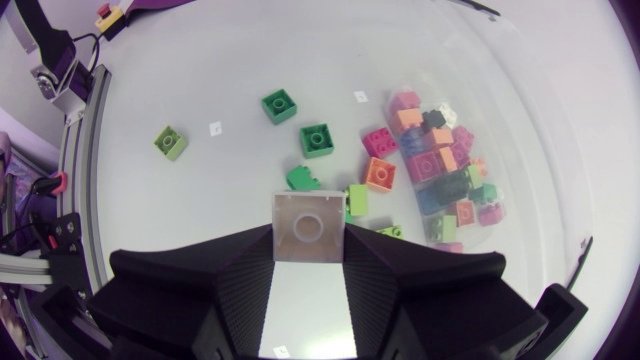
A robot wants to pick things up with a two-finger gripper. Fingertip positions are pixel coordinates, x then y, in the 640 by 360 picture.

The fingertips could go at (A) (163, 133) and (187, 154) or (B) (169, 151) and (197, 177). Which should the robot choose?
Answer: A

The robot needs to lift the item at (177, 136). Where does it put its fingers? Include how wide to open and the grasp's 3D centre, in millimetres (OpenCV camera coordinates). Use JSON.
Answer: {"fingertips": [[149, 144], [201, 149]], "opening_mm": 84, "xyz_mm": [-174, -28, 250]}

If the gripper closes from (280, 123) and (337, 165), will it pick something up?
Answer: No

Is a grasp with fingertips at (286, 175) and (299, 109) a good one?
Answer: No

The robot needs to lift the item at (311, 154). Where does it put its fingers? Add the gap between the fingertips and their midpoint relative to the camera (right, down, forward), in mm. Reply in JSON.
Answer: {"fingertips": [[292, 149], [337, 140]], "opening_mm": 54, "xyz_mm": [5, -28, 266]}

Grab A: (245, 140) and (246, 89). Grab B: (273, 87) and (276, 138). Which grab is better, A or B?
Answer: B

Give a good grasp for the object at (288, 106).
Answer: [[260, 121], [297, 100]]

